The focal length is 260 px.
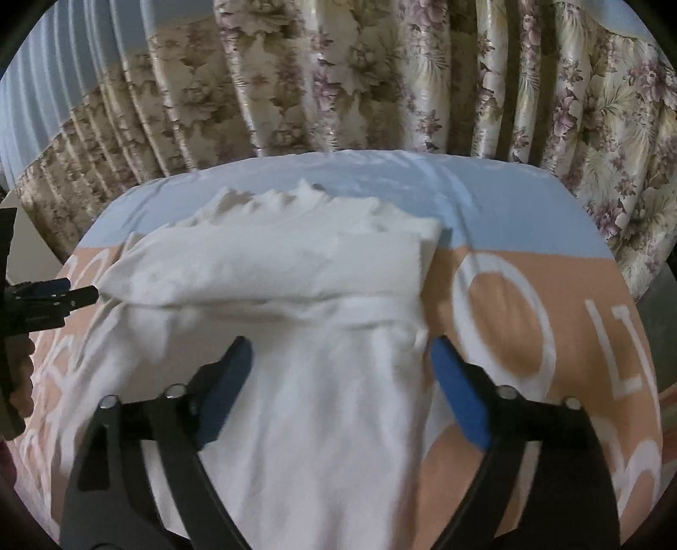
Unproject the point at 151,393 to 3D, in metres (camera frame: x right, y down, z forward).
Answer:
(-0.165, 0.109, 0.167)

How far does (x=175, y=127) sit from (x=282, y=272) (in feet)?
2.05

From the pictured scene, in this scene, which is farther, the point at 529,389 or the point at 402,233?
the point at 402,233

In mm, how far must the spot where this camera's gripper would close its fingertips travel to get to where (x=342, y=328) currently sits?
68

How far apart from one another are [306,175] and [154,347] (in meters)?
0.31

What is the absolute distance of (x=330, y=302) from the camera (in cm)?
20.6

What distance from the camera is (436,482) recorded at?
0.12m

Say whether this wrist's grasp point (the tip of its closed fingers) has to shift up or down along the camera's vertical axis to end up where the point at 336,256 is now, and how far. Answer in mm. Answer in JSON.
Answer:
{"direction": "up", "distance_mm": 49}

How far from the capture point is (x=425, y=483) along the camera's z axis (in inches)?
4.56

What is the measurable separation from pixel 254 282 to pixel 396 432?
0.17 metres

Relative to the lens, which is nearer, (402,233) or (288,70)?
(402,233)

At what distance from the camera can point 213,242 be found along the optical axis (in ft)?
0.91

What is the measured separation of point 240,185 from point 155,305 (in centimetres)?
24.1

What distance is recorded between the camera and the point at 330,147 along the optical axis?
546 mm

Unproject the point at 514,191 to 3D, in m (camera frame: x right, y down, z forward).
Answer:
(0.254, -0.114, 0.302)

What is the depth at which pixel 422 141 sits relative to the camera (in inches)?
19.26

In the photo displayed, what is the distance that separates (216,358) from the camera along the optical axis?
190mm

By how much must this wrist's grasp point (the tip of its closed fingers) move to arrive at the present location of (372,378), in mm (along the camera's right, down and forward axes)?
(22, 38, 38)

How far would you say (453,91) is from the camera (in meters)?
0.43

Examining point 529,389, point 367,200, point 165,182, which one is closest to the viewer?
point 529,389

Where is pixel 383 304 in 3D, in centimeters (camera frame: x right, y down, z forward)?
(3.3, 2.6, 19.3)

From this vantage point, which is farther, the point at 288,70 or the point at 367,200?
the point at 288,70

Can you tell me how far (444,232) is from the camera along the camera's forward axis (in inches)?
10.32

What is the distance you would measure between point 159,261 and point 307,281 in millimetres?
200

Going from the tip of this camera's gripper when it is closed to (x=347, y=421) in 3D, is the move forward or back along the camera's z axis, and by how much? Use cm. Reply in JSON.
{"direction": "forward", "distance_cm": 2.0}

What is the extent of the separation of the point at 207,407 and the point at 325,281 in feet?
0.49

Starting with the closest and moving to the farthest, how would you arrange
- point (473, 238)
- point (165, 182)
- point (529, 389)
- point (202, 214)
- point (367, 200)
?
point (529, 389), point (473, 238), point (367, 200), point (202, 214), point (165, 182)
